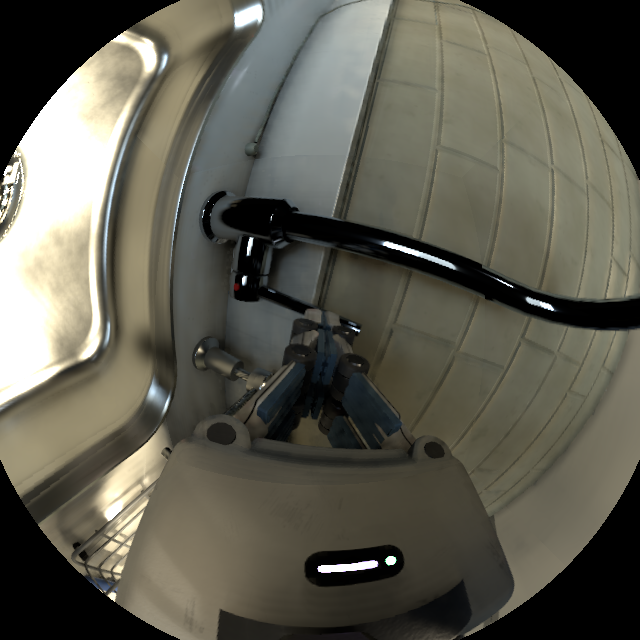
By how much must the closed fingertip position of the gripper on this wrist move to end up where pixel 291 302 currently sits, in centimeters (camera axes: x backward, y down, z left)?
(-1.7, -3.5, 2.0)

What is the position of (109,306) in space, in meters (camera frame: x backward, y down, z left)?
(-0.183, -0.018, 0.286)

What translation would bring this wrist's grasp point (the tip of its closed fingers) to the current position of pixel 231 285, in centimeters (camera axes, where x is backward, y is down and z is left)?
(-2.1, -5.1, 7.3)

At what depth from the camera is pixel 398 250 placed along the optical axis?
0.12 m

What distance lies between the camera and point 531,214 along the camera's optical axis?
4.55 inches

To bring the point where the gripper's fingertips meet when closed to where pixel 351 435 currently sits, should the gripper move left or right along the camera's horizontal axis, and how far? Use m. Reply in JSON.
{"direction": "right", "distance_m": 0.017}

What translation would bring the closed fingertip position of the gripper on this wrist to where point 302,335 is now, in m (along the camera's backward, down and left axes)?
(0.033, -0.012, 0.007)

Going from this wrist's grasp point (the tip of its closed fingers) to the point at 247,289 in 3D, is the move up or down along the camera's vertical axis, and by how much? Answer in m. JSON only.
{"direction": "up", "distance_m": 0.046}

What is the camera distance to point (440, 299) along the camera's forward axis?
0.577 ft

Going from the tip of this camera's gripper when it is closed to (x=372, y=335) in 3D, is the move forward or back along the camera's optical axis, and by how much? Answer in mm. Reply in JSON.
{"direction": "forward", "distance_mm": 59}

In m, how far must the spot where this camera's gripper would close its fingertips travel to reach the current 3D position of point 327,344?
0.04

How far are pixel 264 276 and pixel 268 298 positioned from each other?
20 mm

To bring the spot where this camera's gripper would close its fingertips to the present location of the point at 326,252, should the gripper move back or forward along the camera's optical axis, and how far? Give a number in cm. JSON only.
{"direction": "forward", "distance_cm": 3.9}

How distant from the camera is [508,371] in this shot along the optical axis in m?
0.16

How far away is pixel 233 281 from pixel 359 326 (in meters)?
0.11

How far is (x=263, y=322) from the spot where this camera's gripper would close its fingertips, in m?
0.10

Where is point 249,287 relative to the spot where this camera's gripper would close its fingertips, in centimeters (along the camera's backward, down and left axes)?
(-1.8, -4.8, 5.6)

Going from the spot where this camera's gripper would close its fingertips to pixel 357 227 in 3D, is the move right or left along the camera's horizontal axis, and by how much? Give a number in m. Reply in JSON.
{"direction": "right", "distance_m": 0.028}

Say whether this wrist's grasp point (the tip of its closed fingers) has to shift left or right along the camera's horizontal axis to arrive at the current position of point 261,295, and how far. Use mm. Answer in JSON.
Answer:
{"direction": "left", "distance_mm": 47}
